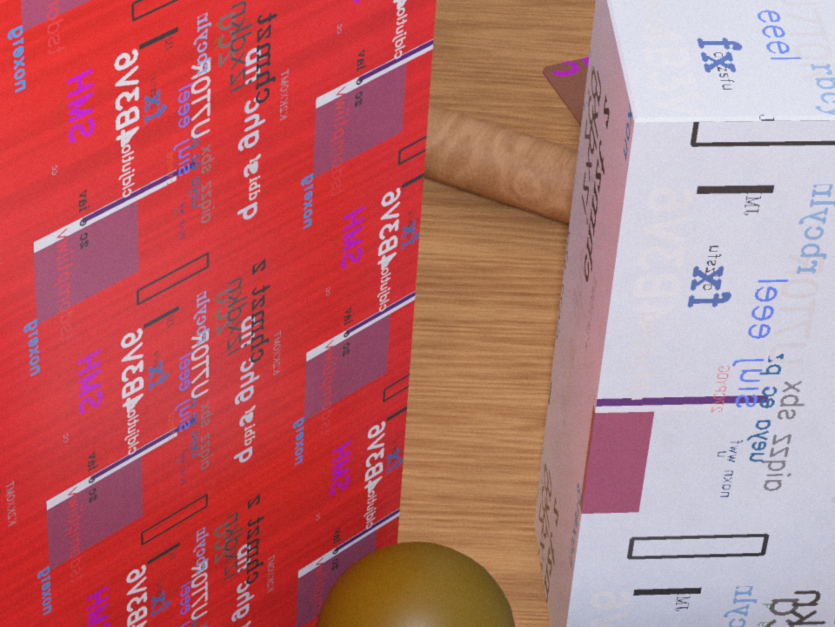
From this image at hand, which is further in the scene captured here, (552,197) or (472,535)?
(552,197)

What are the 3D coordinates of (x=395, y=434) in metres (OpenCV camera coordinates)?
(-0.006, 0.033, 0.779)

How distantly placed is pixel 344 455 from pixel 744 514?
0.11 m

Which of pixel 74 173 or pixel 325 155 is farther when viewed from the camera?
pixel 325 155

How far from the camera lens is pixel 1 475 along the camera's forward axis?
2.182 feet

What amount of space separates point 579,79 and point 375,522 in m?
0.28

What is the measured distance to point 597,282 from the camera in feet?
2.42

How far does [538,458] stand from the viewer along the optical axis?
888 mm

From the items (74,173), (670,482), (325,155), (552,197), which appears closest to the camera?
(74,173)

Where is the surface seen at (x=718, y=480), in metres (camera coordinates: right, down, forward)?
(0.082, 0.045, 0.768)

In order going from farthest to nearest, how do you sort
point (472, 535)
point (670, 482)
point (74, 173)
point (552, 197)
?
1. point (552, 197)
2. point (472, 535)
3. point (670, 482)
4. point (74, 173)

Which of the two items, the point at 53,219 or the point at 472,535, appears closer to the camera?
the point at 53,219

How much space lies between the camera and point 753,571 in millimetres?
795

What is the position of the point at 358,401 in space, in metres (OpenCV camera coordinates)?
(-0.016, 0.024, 0.757)

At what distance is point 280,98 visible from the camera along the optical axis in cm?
66.1

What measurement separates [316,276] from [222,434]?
1.88 inches

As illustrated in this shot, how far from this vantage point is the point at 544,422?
0.90 m

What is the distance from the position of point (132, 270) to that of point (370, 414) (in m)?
0.12

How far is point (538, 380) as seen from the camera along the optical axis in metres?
0.91

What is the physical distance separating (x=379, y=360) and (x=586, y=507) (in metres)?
0.07

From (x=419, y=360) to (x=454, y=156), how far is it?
8.5cm

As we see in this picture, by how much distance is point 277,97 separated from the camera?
66.0 centimetres

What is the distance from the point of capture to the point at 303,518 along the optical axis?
2.526ft
